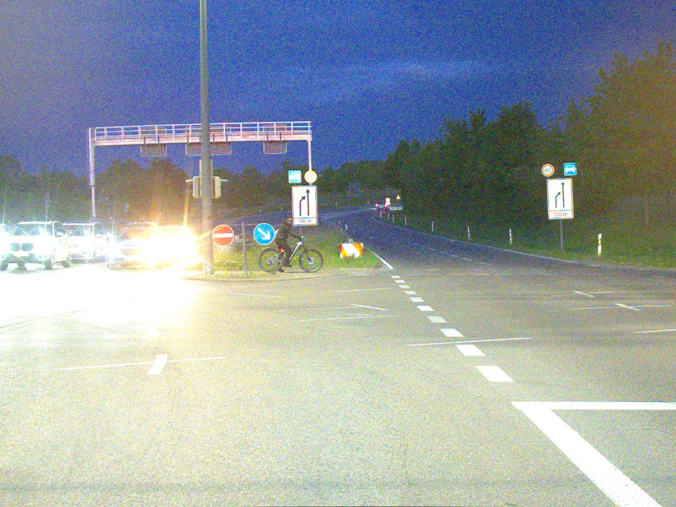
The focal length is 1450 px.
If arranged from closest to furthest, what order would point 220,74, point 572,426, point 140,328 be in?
point 572,426, point 140,328, point 220,74

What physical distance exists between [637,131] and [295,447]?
6312 centimetres

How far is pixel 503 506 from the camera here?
7.88 m

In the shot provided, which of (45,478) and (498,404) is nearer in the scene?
(45,478)

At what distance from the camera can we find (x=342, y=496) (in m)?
8.16

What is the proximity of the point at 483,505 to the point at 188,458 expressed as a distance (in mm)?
2360

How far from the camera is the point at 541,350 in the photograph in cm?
1802

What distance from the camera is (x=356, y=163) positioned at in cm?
7300

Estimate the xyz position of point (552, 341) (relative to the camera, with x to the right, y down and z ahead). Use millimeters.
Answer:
(2893, 1172, 19482)

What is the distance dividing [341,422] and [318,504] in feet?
10.9

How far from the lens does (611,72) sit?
70.8m

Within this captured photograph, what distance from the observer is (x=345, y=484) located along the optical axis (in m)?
8.52

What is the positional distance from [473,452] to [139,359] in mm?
7627

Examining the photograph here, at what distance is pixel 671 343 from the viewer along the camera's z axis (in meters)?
19.2

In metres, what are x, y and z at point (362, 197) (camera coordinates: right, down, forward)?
(1.25, -2.83, 72.87)

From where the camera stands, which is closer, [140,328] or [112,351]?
[112,351]

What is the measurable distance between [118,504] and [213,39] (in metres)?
35.1

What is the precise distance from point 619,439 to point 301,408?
285 centimetres

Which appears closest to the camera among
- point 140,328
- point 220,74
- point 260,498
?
point 260,498

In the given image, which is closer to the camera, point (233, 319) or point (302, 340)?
point (302, 340)

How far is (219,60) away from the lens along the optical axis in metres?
42.3

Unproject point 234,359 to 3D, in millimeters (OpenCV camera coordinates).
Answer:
(-1192, 1215, 16685)

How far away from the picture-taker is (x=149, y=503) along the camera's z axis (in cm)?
802
